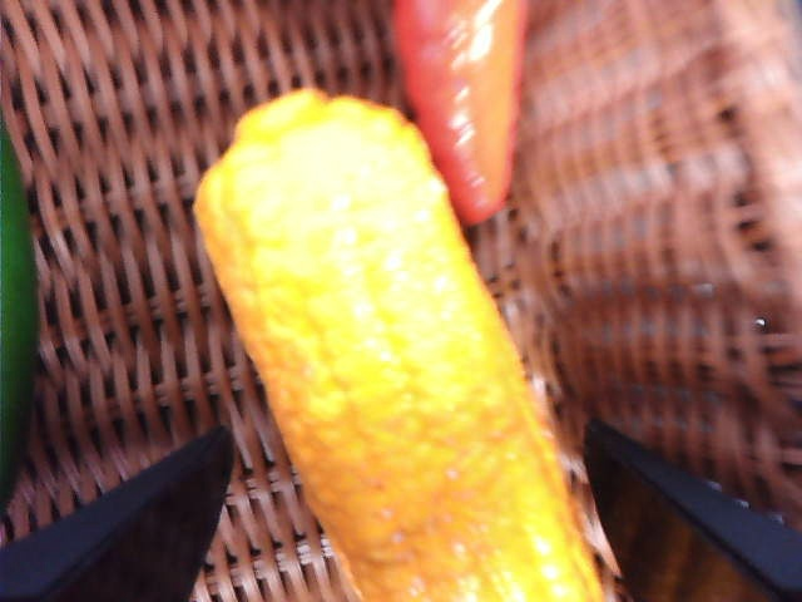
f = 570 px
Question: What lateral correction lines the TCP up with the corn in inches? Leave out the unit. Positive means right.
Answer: -0.2

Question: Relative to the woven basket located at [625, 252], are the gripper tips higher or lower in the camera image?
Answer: Lower.

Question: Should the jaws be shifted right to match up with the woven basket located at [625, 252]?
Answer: Yes.

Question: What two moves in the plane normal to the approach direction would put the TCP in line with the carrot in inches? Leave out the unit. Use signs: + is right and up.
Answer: +0.4, +2.8

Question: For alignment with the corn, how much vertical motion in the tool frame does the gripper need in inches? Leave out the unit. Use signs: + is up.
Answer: +1.1

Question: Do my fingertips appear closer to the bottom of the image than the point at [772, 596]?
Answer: No.

